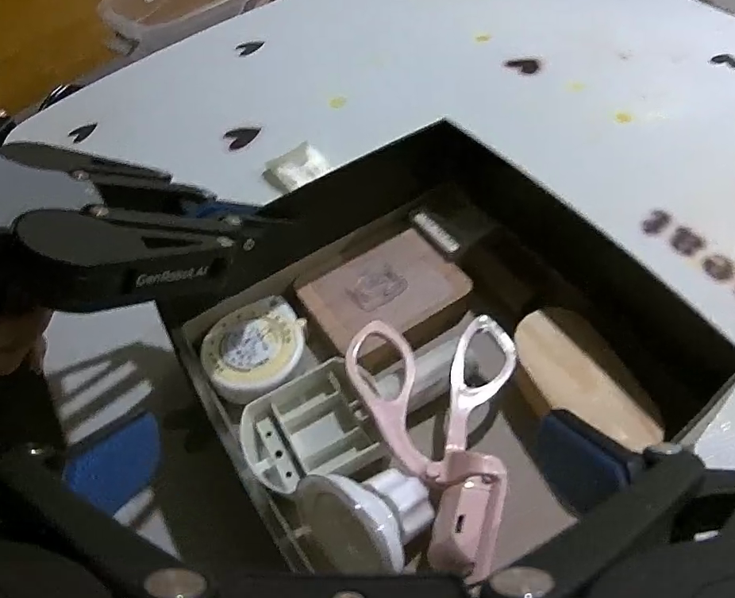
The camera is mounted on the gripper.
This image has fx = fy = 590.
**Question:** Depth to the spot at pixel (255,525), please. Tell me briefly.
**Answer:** Its depth is about 24.5 cm.

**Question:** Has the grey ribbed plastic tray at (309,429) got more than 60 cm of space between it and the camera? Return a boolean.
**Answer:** false

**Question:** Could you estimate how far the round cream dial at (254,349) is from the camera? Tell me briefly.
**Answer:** 28.3 cm from the camera.

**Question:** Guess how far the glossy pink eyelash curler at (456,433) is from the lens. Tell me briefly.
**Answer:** Roughly 23.2 cm from the viewpoint.

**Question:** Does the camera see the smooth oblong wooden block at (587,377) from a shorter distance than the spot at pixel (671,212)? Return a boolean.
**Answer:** true

